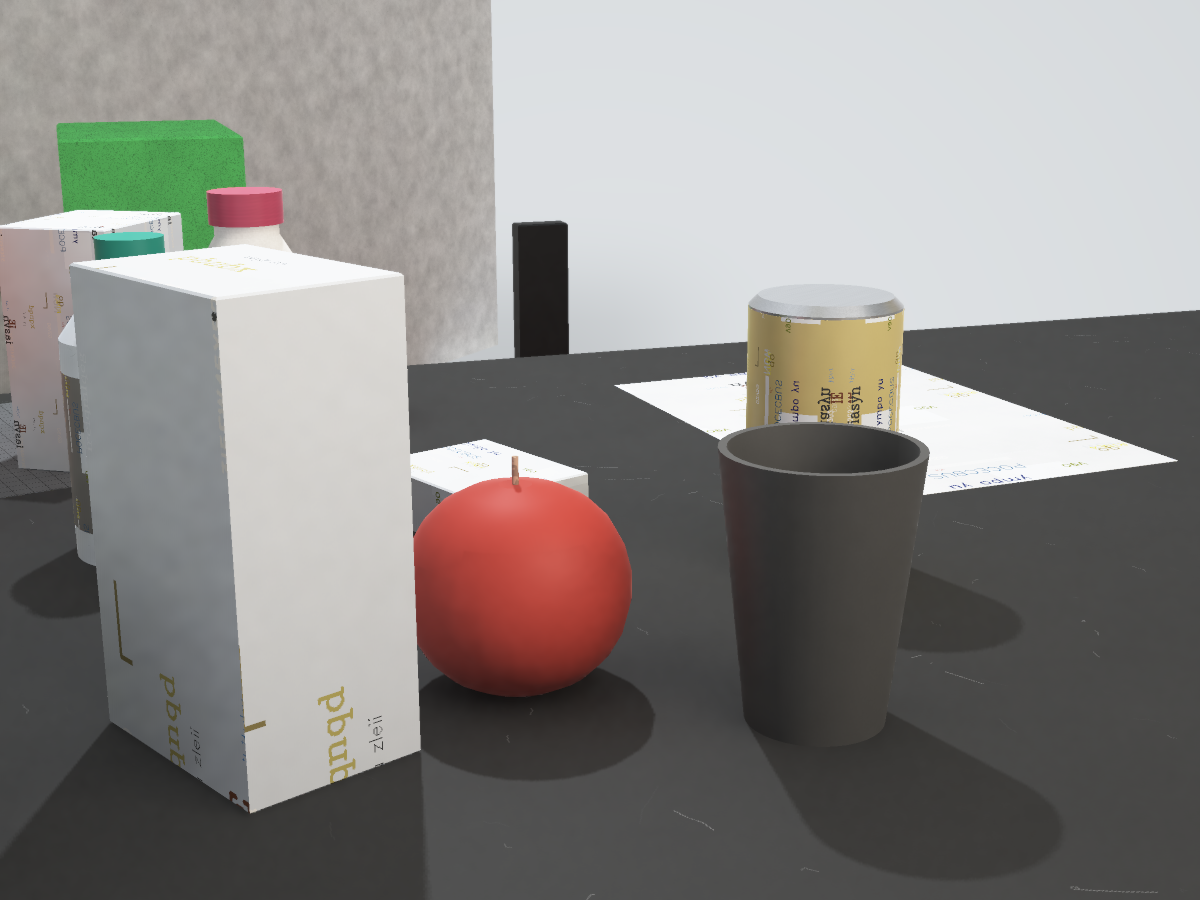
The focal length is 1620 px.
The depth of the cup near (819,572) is 0.519 metres.
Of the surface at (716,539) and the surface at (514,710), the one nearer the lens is the surface at (514,710).
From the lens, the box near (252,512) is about 0.477 metres away.
